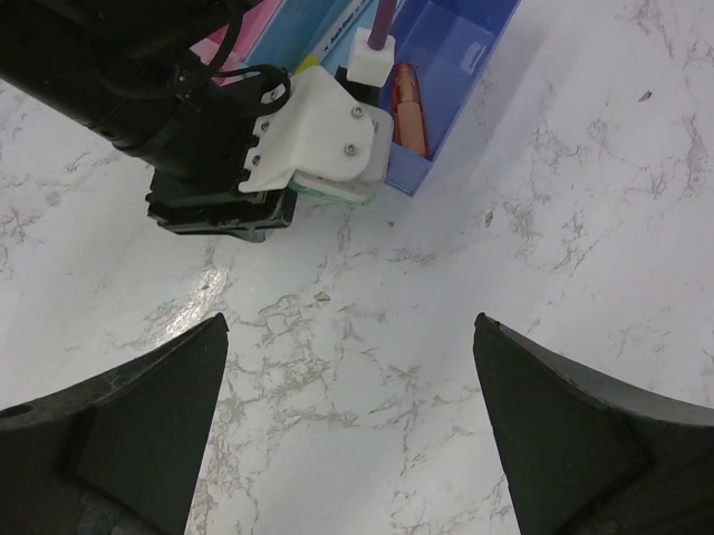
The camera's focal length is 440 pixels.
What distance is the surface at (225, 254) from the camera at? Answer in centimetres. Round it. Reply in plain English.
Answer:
In camera coordinates, the surface at (225, 254) has a depth of 36 centimetres.
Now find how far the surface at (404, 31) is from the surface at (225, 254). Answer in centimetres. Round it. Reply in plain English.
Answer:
The actual distance between the surface at (225, 254) and the surface at (404, 31) is close to 24 centimetres.
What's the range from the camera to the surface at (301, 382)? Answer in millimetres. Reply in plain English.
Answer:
The depth of the surface at (301, 382) is 345 millimetres.
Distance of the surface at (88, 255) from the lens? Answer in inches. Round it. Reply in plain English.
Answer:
Relative to the camera, the surface at (88, 255) sits at a depth of 14 inches.
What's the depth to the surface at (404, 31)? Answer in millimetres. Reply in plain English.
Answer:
Looking through the camera, the surface at (404, 31) is about 364 millimetres away.
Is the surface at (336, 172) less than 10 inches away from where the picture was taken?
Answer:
Yes
